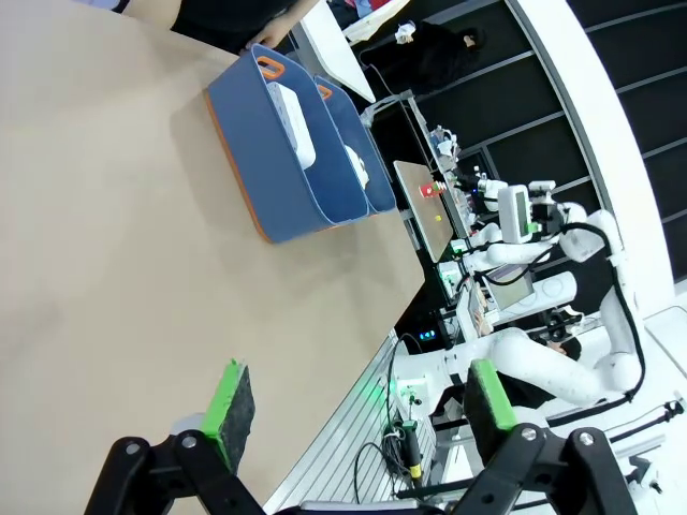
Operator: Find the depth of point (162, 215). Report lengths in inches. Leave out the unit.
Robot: 14.3
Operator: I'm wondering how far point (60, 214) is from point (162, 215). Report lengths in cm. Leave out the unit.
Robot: 11.6
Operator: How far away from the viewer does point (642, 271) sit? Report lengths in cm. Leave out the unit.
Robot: 308.6
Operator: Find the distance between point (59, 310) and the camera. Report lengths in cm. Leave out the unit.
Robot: 23.5
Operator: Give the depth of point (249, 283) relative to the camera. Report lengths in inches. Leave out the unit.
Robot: 17.9
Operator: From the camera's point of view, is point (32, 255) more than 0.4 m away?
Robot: No.
